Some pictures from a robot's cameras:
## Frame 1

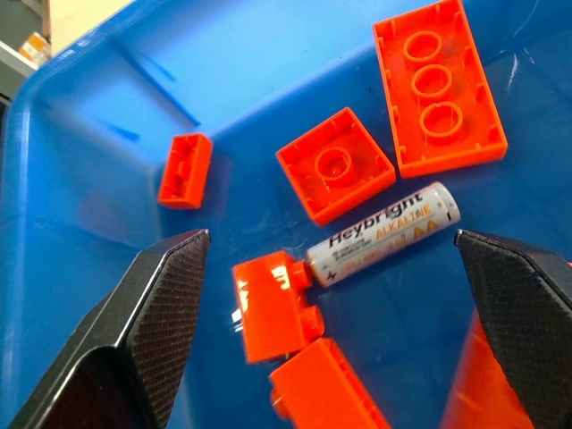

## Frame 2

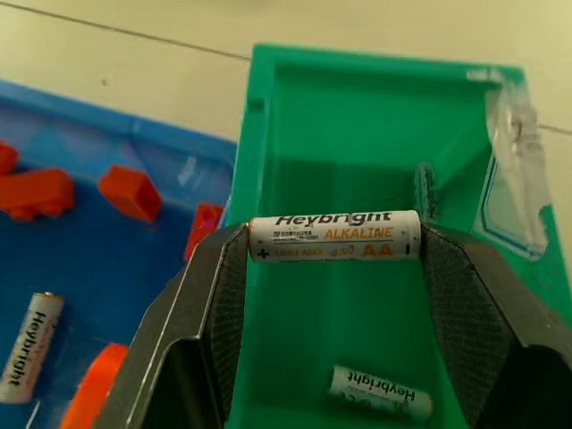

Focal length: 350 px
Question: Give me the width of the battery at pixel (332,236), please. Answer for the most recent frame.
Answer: The battery at pixel (332,236): about 13 mm.

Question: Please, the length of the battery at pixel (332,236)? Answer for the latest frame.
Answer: close to 46 mm

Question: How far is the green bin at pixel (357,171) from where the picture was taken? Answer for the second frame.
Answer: Close to 210 mm.

